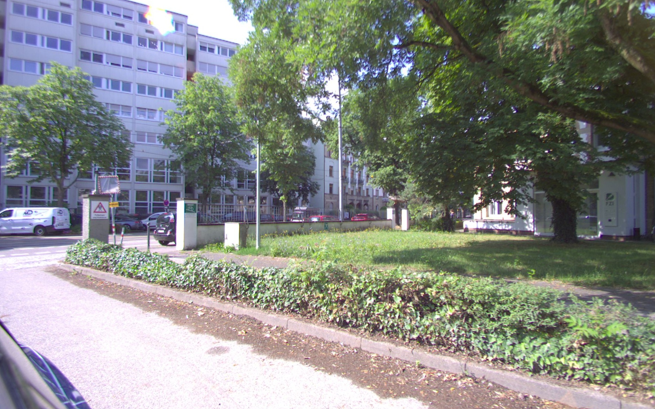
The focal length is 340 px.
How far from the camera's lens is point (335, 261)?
29.7 feet

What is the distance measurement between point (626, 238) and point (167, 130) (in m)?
42.3

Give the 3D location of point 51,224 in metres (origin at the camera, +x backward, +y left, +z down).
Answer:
(-22.46, 18.40, 1.32)

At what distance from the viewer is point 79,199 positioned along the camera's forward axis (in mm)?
36117

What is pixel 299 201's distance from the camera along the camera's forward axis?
50656 millimetres

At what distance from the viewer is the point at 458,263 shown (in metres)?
7.68

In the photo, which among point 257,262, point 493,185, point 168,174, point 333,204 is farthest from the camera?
point 333,204

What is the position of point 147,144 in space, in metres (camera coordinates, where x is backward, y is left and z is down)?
(-39.48, 21.00, -6.83)

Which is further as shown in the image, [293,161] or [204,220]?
[293,161]

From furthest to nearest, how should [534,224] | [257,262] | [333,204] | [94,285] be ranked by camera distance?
[333,204] > [534,224] > [257,262] > [94,285]

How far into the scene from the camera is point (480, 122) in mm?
11186

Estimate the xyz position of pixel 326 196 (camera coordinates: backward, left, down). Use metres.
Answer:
(-64.52, 0.12, -1.55)

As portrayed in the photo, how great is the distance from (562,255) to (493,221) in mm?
16796

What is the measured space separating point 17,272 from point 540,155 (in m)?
15.0

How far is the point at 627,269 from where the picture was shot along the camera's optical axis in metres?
6.88

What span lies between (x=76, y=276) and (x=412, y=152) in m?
9.48

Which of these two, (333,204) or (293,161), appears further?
(333,204)

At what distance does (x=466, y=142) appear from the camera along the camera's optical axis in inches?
410

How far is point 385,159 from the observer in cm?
3229

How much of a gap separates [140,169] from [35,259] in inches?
1295

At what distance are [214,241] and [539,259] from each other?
1023 centimetres

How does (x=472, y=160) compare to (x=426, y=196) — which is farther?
(x=426, y=196)

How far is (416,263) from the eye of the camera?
8038 millimetres
